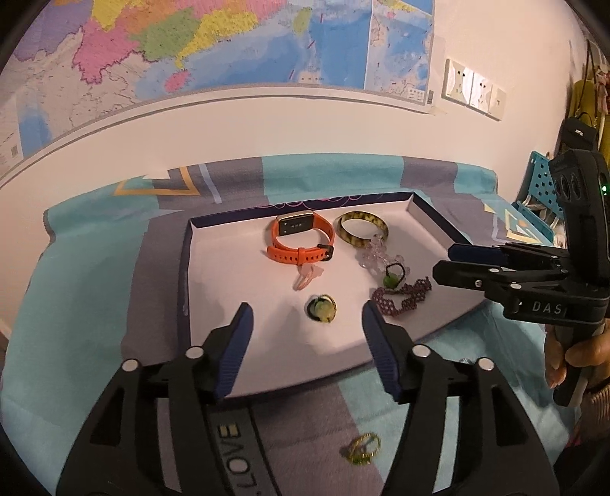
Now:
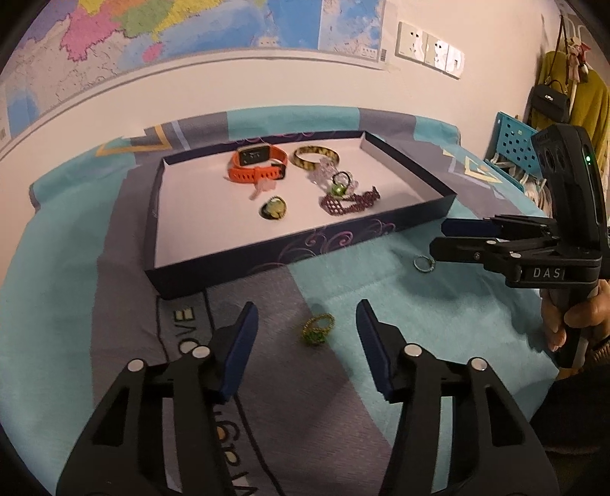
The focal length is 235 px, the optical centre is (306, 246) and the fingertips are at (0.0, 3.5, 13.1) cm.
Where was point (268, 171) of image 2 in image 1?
[314, 253]
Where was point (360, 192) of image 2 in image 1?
[412, 281]
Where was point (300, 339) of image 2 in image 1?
[347, 461]
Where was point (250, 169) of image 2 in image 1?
[294, 250]
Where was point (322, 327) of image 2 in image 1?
[369, 449]
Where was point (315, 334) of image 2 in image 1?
[362, 456]
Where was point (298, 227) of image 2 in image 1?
[349, 334]
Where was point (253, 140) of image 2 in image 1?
[294, 205]
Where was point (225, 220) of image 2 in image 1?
[266, 316]
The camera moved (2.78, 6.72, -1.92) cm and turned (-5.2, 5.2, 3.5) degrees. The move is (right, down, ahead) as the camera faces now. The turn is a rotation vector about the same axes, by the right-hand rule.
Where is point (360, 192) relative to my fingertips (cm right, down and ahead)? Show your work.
Same point in image 1: (412, 281)
Lens distortion: small
Without the rotation = (412, 281) rotated by (5.2, -5.2, -3.5) degrees = (388, 253)
Disparity in y = 253 - 192 = 61 px
Pixels from centre = 253 - 246 = 7 px
Depth = (focal length * move down - pixels from centre * move ahead) / disparity = (235 * 6.72 - 7 * (-1.92)) / 61 = (1579.2 - (-13.44)) / 61 = 1592.64 / 61 = 26.1 cm
Right of the camera ≈ 6.2 cm
Down from the camera ≈ -6.2 cm
Offset = (right, down, depth) - fingertips = (6.2, -6.2, 26.1) - (0.0, 3.5, 13.1) = (6.2, -9.7, 13.0) cm
Between the fingers? no
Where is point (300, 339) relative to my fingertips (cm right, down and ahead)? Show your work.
Same point in image 1: (347, 461)
Lens distortion: too large to triangulate
Estimated depth ≈ 13.5 cm
Right of the camera ≈ -0.4 cm
Down from the camera ≈ 5.7 cm
Offset = (right, down, depth) - fingertips = (-0.4, 5.7, 13.5) - (0.0, 3.5, 13.1) = (-0.4, 2.2, 0.4) cm
Between the fingers? no
